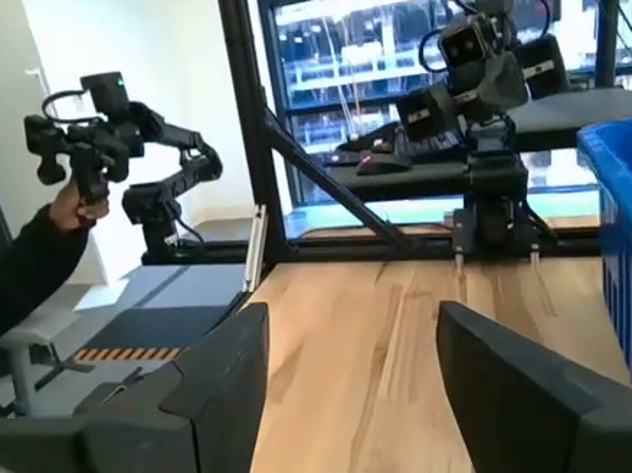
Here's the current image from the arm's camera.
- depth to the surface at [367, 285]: 0.706 m
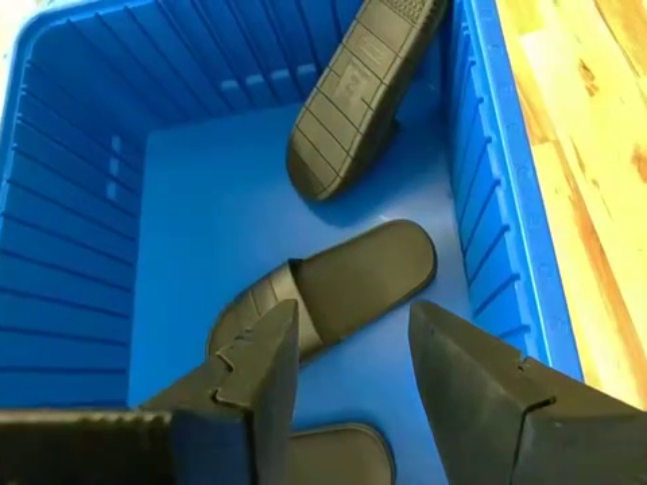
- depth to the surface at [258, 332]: 0.082 m
